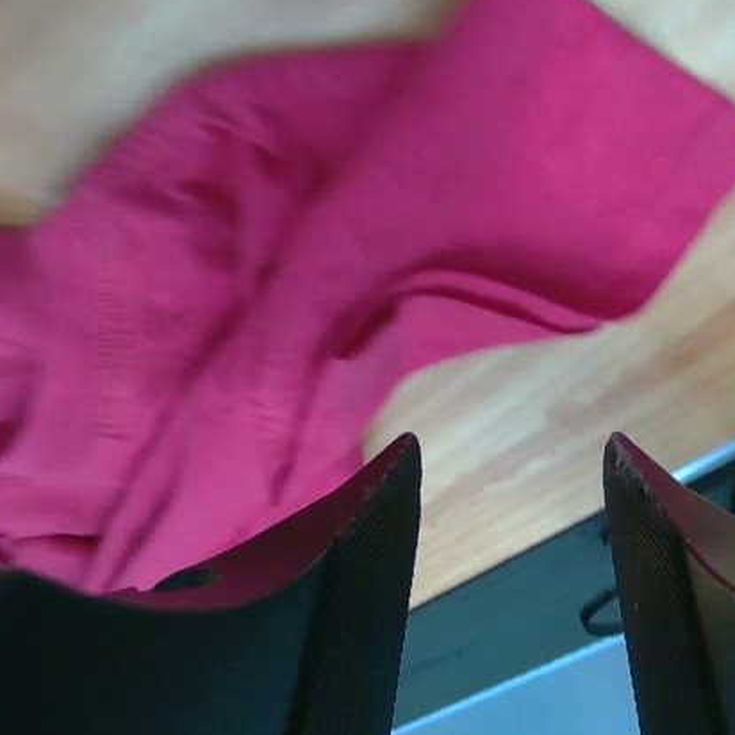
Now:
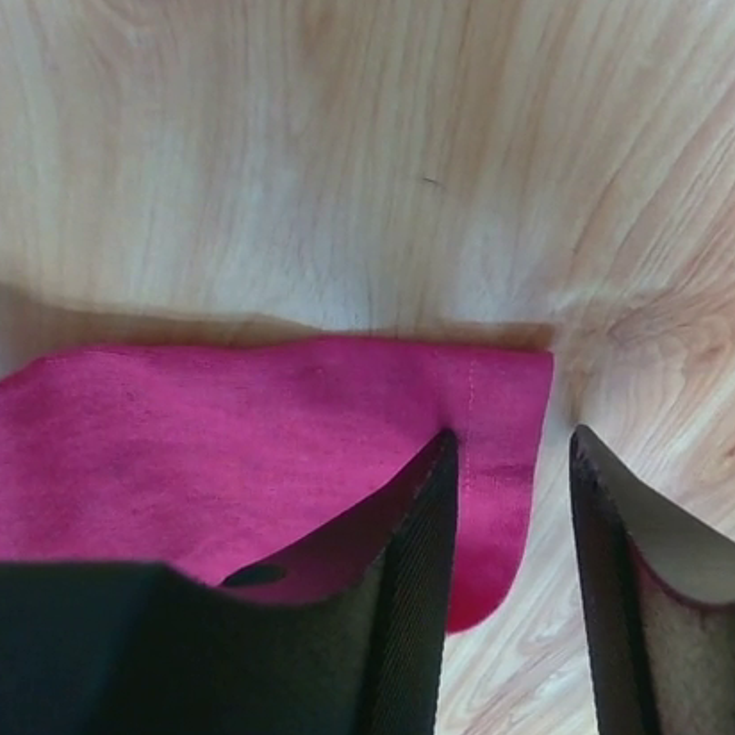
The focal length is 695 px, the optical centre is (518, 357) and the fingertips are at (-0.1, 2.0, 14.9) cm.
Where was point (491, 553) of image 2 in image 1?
[637, 280]
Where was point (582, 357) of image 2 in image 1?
out of view
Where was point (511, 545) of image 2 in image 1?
[657, 275]
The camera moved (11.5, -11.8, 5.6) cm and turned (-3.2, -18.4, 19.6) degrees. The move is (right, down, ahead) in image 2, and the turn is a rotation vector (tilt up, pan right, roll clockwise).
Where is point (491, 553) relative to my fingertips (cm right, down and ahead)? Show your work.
In image 1: (637, 280)
Lens distortion: small
Without the rotation = (637, 280) rotated by (3.2, 18.4, -19.6) degrees = (841, 149)
Disparity in y = 149 - 553 = -404 px
Pixels from centre = 149 - 357 = -208 px
Depth = (focal length · move down - pixels from centre · move ahead) / disparity = (695 · (-11.8) - (-208) · 5.6) / (-404) = (-8201 - (-1164.8)) / (-404) = -7036.2 / (-404) = 17.4 cm
Right of the camera = (x - centre x) · depth / focal length = (491 - 518) · 17.4 / 695 = -0.7 cm
Down from the camera = (y - centre y) · depth / focal length = (553 - 357) · 17.4 / 695 = 4.9 cm
Offset = (right, down, depth) - fingertips = (-0.7, 4.9, 17.4) - (-0.1, 2.0, 14.9) = (-0.6, 2.9, 2.5) cm
If I closed now, would that point be between the fingertips? no
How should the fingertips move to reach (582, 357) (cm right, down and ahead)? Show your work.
In image 1: out of view, so can't triangulate
Depth ≈ 13.7 cm
Right of the camera = (x - centre x) · depth / focal length = (582 - 518) · 13.7 / 695 = 1.3 cm
Down from the camera = (y - centre y) · depth / focal length = (357 - 357) · 13.7 / 695 = 0.0 cm
Offset = (right, down, depth) - fingertips = (1.3, 0.0, 13.7) - (-0.1, 2.0, 14.9) = (1.4, -2.0, -1.2) cm
If I closed now, would that point be between the fingertips? no
